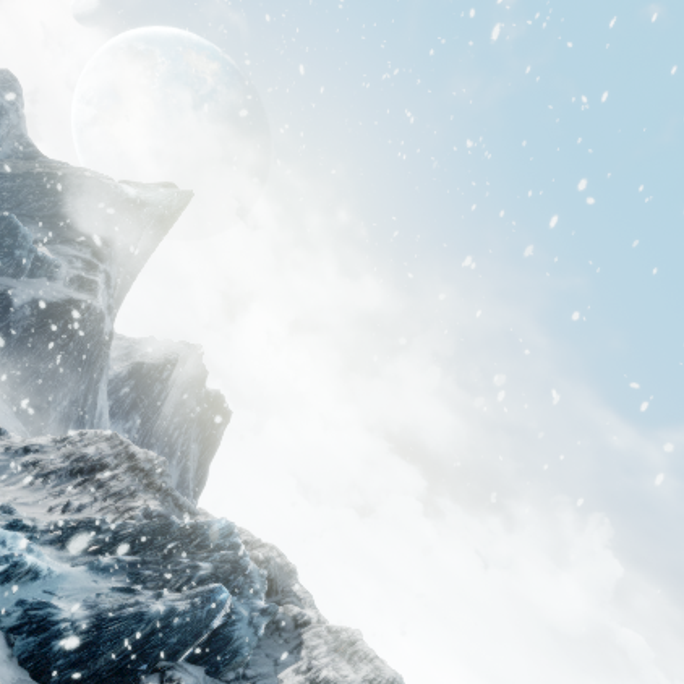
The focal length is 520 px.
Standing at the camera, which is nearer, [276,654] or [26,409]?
[276,654]

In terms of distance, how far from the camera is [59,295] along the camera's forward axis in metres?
43.1

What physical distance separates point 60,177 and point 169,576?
5713 cm

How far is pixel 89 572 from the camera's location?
13.4 m

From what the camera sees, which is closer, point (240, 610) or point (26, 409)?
point (240, 610)

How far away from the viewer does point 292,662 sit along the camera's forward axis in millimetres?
15283

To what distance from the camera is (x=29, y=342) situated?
37.8 metres

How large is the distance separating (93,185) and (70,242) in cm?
1224

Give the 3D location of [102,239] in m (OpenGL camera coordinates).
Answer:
(-27.52, 11.78, -55.77)

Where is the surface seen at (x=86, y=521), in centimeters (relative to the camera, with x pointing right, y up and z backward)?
(-793, -548, -1525)

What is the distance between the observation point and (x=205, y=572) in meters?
15.5

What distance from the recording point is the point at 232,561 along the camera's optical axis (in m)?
16.4

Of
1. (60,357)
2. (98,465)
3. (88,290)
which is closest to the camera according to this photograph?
(98,465)

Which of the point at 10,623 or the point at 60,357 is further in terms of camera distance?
the point at 60,357

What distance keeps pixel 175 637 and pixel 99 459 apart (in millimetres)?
10124

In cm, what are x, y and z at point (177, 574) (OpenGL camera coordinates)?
(-497, -685, -1506)

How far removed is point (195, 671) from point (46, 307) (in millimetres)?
36550

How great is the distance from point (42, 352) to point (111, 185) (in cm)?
3298

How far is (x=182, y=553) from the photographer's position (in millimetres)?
16074

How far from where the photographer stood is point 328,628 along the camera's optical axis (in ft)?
56.5

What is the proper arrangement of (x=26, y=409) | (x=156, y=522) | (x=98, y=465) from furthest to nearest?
(x=26, y=409) > (x=98, y=465) > (x=156, y=522)

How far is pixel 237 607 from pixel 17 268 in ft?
122

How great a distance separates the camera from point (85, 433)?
21609 mm
